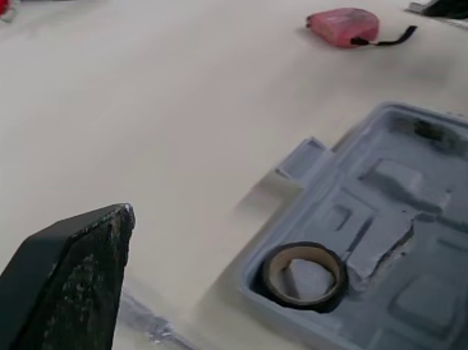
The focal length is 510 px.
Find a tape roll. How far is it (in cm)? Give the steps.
Location: (278, 265)
Opposite edges: (261, 269), (348, 281)
Apparent size = sqrt((348 - 261)**2 + (281 - 269)**2) = 88 px
Physical size ~ 4.3 cm
Distance = focal length * physical size / apparent size = 510 * 4.3 / 88 = 24.9 cm
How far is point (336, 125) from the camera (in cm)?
37.5
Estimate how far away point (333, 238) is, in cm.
27.5
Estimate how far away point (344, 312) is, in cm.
24.0
